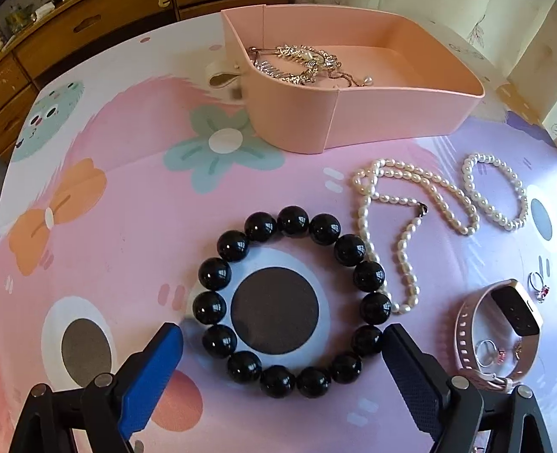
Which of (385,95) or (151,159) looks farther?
(151,159)

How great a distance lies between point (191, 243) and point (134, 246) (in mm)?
34

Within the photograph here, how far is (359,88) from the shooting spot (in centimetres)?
10.8

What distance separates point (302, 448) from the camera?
0.294 feet

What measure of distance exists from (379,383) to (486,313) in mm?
81

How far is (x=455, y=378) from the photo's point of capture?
0.197 feet

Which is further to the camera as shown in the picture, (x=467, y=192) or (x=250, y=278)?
(x=467, y=192)

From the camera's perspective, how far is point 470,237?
0.133 metres

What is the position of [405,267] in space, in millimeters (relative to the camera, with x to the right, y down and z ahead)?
(66, 20, 123)

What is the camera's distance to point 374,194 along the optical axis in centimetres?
13.8

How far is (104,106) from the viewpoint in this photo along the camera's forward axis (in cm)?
17.3

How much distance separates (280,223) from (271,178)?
3.3 cm

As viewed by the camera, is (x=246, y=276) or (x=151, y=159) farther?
(x=151, y=159)

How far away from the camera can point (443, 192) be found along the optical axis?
0.143 metres

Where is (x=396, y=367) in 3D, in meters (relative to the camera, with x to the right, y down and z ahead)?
(0.048, 0.055, 0.085)

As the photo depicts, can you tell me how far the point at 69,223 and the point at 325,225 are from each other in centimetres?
15.8

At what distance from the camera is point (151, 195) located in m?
0.138

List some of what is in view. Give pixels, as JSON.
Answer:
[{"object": "black bead bracelet", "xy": [291, 300]}]
